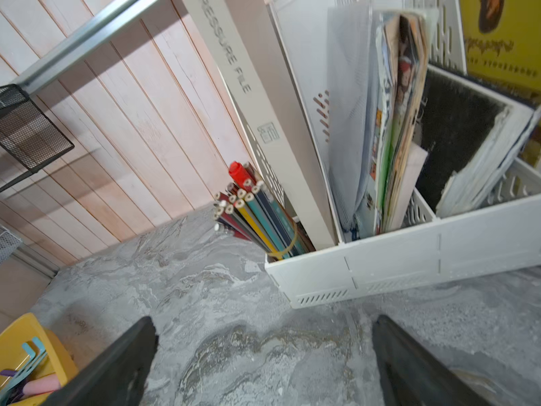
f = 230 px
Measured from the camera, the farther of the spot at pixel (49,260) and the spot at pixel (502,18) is the spot at pixel (49,260).
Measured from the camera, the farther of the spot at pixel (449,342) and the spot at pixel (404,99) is the spot at pixel (449,342).
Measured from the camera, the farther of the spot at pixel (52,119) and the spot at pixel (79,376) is the spot at pixel (52,119).
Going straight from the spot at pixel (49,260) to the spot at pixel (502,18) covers 110 cm.
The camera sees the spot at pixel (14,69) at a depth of 44 cm.
